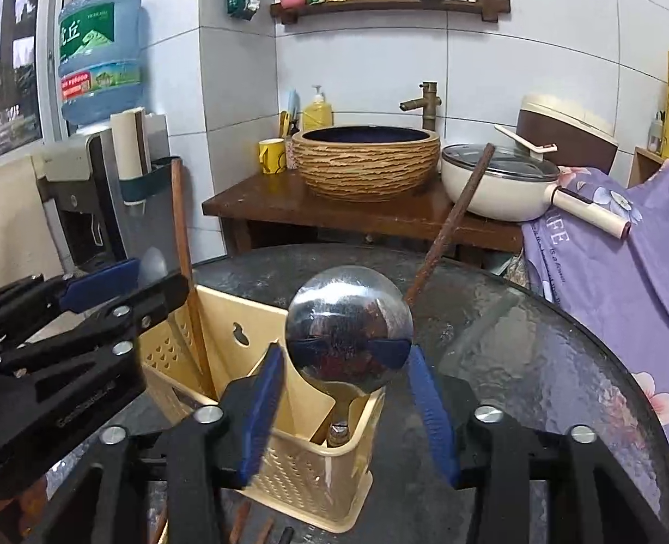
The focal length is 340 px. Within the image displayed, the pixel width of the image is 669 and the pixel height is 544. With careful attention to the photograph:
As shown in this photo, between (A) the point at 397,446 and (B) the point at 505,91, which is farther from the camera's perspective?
(B) the point at 505,91

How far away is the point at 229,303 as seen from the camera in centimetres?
20.0

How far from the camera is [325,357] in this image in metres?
0.119

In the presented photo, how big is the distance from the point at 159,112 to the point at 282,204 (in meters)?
0.501

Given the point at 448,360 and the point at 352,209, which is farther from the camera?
the point at 352,209

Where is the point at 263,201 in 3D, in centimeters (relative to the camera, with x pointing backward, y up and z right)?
(-81.4, 17.5, -17.7)

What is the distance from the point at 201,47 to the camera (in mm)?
685

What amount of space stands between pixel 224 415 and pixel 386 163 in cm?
67.7

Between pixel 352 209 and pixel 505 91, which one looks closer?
pixel 352 209

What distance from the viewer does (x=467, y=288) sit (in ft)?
1.521

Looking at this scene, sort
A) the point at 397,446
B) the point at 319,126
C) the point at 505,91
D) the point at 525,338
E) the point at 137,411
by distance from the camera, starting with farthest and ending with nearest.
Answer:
the point at 319,126 → the point at 505,91 → the point at 525,338 → the point at 137,411 → the point at 397,446

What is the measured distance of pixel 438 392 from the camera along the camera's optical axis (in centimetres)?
8.9

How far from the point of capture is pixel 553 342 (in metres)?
0.349

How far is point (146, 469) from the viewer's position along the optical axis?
6.4 cm

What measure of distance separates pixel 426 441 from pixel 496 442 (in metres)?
0.232

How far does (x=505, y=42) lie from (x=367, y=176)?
0.663 m

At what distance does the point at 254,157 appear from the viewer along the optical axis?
3.374ft

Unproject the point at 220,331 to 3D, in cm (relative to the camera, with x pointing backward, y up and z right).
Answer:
(-21.4, -4.0, -7.6)

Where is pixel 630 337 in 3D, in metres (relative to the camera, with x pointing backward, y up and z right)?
(-0.412, -0.120, 0.519)

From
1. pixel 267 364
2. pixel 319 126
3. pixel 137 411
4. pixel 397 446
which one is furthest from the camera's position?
pixel 319 126

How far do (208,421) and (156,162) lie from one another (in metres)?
0.928

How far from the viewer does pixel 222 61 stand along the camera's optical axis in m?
0.772

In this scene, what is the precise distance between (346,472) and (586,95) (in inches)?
46.14
